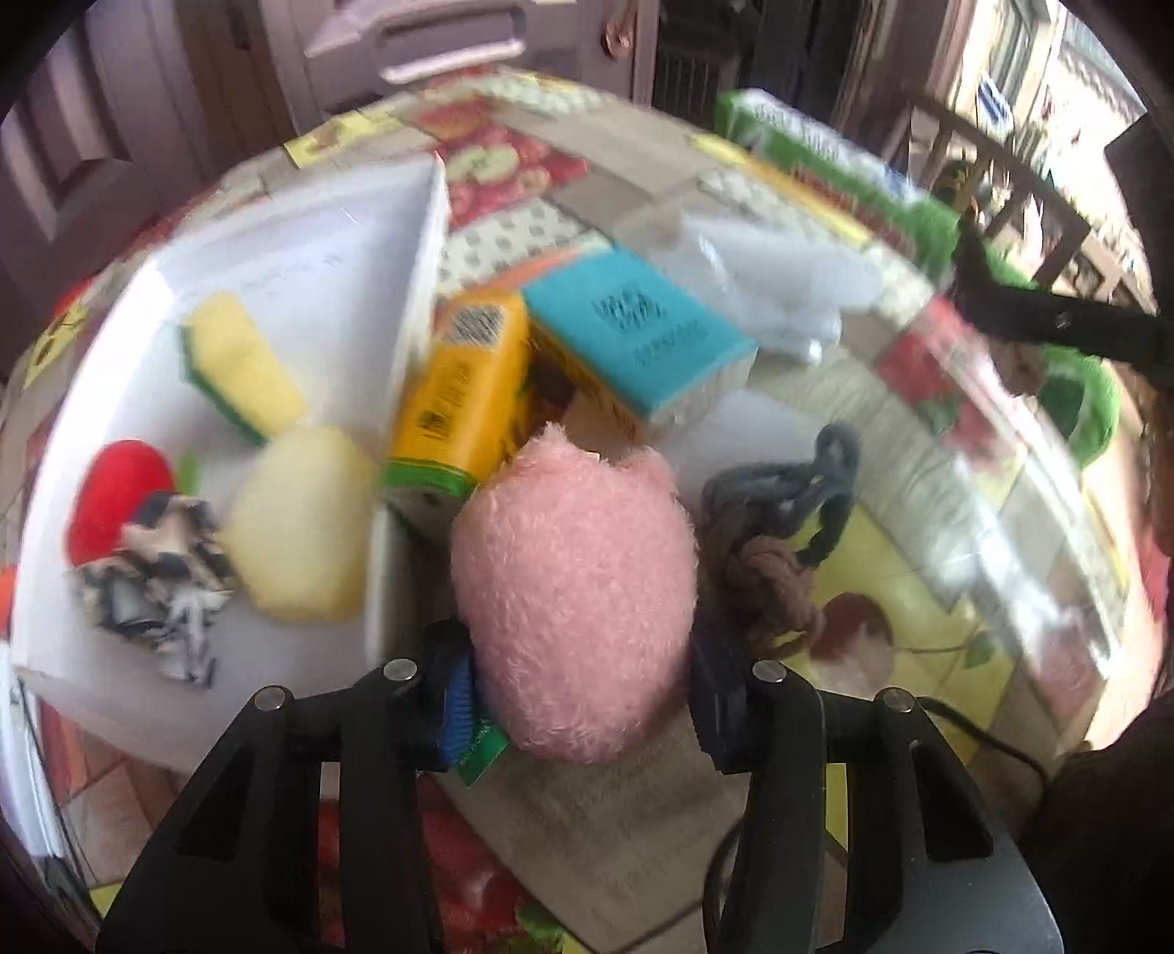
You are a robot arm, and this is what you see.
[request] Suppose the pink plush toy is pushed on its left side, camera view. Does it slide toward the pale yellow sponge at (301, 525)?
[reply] no
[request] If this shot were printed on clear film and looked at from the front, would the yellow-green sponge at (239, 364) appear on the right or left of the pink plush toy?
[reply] left
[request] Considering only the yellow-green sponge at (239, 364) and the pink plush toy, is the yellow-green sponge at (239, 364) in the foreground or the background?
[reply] the background
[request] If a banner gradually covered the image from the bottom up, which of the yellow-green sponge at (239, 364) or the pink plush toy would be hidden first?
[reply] the pink plush toy
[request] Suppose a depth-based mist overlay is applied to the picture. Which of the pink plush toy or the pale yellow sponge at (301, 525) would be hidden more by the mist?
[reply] the pale yellow sponge
